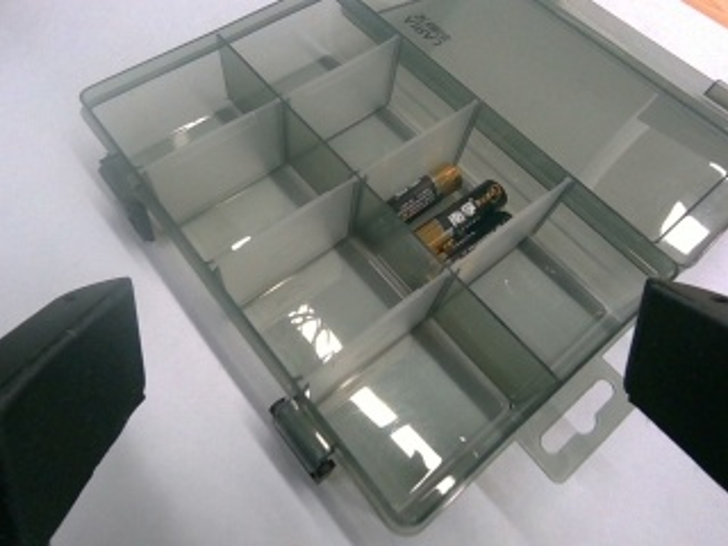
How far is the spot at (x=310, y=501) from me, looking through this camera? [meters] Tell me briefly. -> Around 0.168 m.
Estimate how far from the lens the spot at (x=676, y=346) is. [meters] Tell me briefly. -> Its depth is about 0.084 m.
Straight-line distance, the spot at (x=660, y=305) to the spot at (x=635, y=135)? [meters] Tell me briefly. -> Around 0.203 m, point to point.
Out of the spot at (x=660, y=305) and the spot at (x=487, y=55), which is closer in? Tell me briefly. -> The spot at (x=660, y=305) is the nearer one.
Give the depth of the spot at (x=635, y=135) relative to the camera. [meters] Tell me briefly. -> That's 0.254 m.
